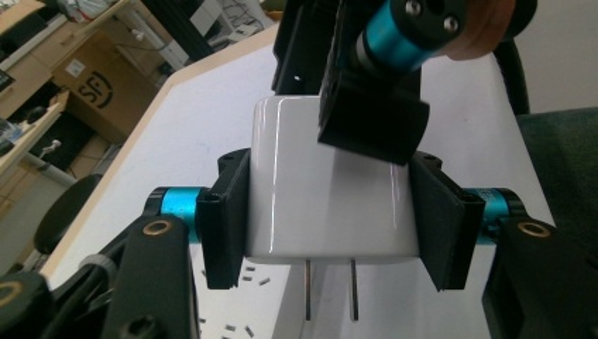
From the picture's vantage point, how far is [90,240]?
0.385 meters

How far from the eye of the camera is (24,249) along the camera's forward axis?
155.6 cm

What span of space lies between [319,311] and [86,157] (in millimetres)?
2667

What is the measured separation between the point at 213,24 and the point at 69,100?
1.278 metres

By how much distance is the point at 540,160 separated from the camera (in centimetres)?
27.3

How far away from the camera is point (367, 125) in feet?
0.295

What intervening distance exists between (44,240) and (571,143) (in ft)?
4.516

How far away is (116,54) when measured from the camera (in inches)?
101.04

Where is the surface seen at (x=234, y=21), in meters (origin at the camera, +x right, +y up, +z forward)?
(-0.566, 1.297, 2.678)

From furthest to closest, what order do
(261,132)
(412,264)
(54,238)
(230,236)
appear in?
1. (54,238)
2. (412,264)
3. (261,132)
4. (230,236)

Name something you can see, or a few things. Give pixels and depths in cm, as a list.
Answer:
- white USB charger [325, 191]: 8.8 cm

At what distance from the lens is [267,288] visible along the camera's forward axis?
0.612ft

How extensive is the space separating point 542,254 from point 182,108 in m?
0.525

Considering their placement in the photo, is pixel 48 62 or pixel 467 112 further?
pixel 48 62

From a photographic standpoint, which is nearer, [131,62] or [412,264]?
[412,264]

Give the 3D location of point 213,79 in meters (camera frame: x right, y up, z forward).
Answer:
(-0.146, 0.153, 0.522)

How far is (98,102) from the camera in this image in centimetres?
236.7

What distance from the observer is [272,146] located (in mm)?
94
